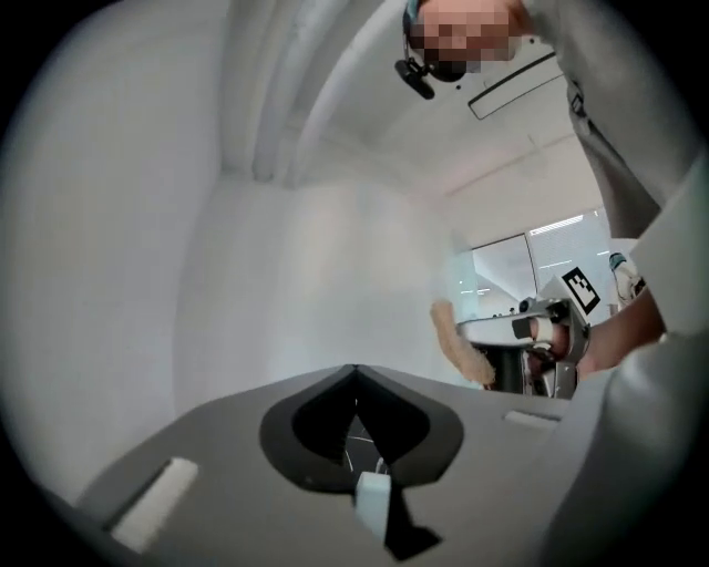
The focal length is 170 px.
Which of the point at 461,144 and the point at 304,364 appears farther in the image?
the point at 461,144

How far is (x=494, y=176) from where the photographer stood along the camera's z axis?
1281mm

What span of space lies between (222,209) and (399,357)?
1648 millimetres

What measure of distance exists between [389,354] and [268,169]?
1.584 m

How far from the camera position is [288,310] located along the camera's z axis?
37.19 inches

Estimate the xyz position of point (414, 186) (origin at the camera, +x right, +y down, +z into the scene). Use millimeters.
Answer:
(708, -1116, 1735)

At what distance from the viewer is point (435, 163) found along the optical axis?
4.635 ft

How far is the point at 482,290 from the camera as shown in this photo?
3.004 m

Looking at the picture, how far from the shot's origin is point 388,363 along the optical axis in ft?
3.893

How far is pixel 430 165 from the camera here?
1.453 meters

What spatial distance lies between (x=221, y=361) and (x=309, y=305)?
1.990 feet

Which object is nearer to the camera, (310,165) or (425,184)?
(310,165)

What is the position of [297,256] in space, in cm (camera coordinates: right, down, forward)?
(-36.3, -16.4, 103.1)

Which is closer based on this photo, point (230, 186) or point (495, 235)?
point (230, 186)

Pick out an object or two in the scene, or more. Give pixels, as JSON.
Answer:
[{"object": "sponge", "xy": [462, 344]}]

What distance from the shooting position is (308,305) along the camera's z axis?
1.007 meters

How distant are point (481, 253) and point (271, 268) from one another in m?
2.861

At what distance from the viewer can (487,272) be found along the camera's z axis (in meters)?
2.553
